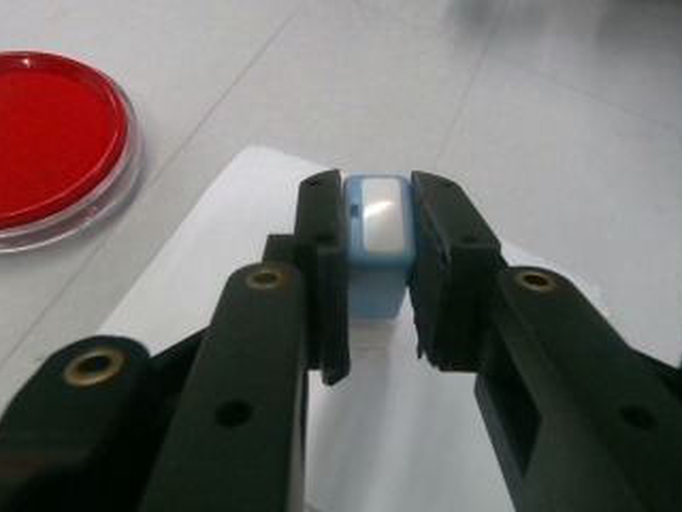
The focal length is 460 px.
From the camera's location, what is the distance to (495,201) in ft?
0.600

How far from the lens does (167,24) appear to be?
0.683 ft

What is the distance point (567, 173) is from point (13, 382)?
213 mm

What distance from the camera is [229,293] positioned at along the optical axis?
76mm

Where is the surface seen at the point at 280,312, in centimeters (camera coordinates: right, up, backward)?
(-0.9, -0.9, -7.2)

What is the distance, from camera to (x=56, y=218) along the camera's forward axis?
0.145 meters

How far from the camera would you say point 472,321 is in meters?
0.088

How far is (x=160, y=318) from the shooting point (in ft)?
0.474

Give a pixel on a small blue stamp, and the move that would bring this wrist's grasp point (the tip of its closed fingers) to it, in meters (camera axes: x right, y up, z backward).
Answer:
(378, 242), offset (0.003, -0.002, 0.006)

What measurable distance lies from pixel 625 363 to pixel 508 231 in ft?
0.399

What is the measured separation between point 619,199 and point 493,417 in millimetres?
152

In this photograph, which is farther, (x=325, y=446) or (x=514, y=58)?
(x=514, y=58)

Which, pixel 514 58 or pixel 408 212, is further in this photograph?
pixel 514 58

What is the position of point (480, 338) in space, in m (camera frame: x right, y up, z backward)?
(0.027, -0.016, -0.088)

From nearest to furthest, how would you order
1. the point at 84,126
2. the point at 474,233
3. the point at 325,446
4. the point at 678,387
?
the point at 678,387 < the point at 474,233 < the point at 325,446 < the point at 84,126

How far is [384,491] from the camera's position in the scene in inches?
5.09

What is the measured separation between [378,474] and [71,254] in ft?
0.390

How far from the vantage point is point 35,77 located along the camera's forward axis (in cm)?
16.9
